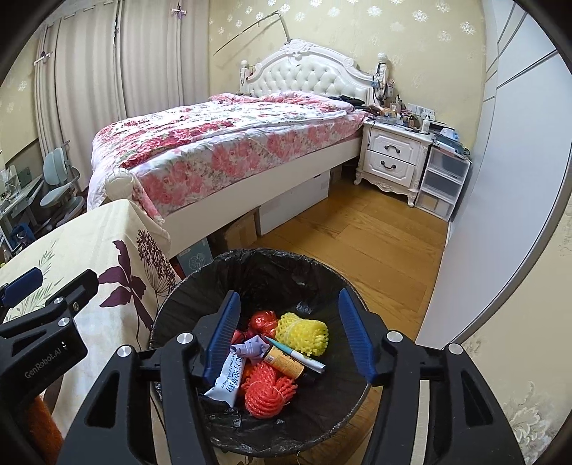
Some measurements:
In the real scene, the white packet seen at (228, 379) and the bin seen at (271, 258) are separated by 18.3 centimetres, point to point.
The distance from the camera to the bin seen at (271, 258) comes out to 31.8 centimetres.
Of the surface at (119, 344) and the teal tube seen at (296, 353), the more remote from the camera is the teal tube seen at (296, 353).
